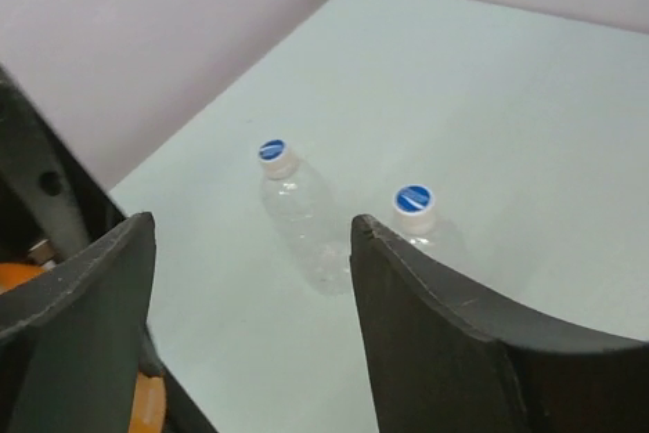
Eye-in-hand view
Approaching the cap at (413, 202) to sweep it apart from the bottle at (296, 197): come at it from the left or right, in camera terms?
Left
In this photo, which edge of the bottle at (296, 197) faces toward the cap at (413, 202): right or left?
Right
